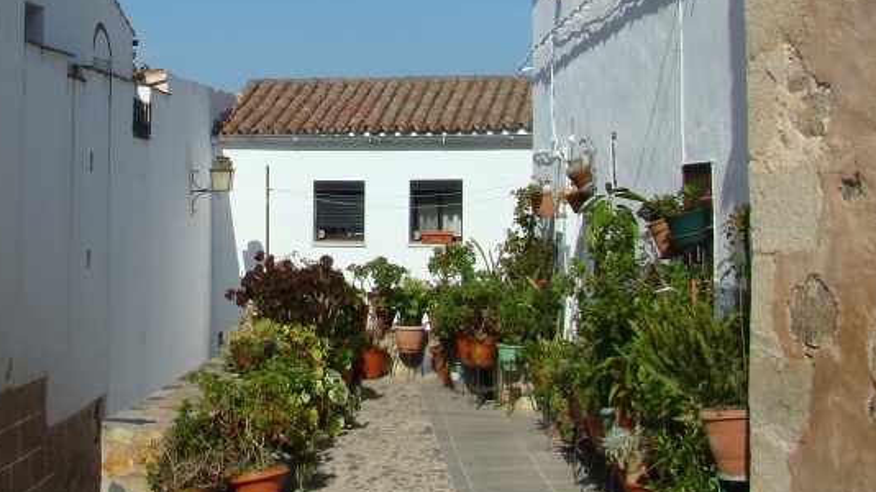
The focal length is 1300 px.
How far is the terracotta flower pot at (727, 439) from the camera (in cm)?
538.7
